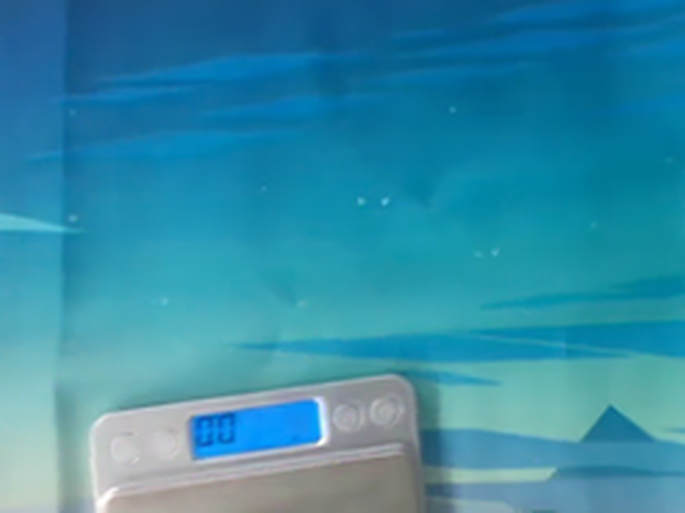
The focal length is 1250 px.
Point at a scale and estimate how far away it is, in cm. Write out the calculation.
Location: (212, 467)
Edges: (96, 503), (420, 476)
Size in the image = sqrt((420 - 96)^2 + (503 - 476)^2) = 325 px
Physical size ≈ 10.4 cm
Depth = focal length * physical size / size in the image = 1250 * 10.4 / 325 = 40.0 cm
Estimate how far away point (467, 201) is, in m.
0.432
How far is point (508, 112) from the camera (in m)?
0.435
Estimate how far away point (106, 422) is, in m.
0.407
